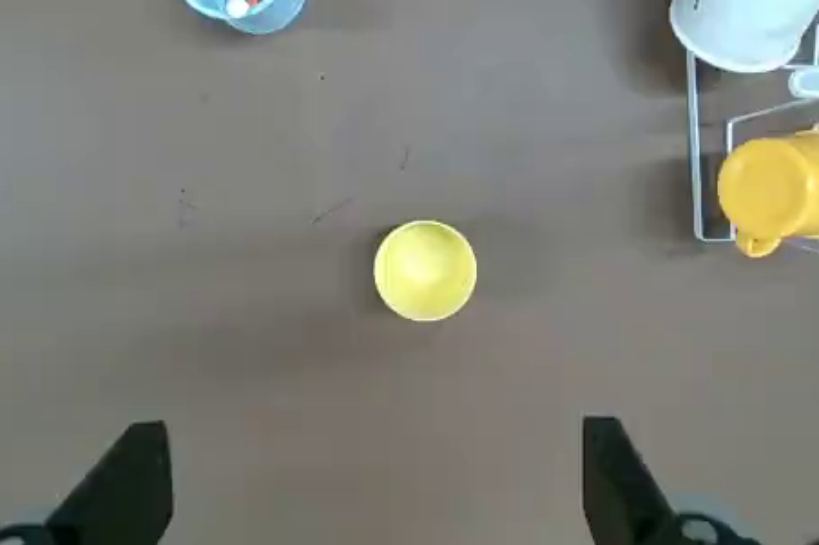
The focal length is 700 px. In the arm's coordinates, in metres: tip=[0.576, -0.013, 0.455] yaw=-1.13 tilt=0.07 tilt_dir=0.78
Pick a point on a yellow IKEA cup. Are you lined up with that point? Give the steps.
Yellow IKEA cup: pixel (803, 183)
Spot straight below the gripper: (424, 222)
Offset right in the image ~ 0.239 m
Offset up in the image ~ 0.035 m
Image right, in the arm's axes = (cos(yaw), sin(yaw)) = (cos(-1.13), sin(-1.13)) = (0.427, -0.904)
Image up, in the arm's axes = (-sin(yaw), cos(yaw)) = (0.904, 0.427)
Move = offset right * image right + offset up * image up = 0.239 * (0.427, -0.904) + 0.035 * (0.904, 0.427) = (0.134, -0.201) m
New position = tip + move = (0.576, -0.013) + (0.134, -0.201) = (0.710, -0.214) m
Length of the move = sqrt(0.134**2 + (-0.201)**2) = 0.242 m
Lined up (within 0.02 m)? 0.242 >= 0.02, so no
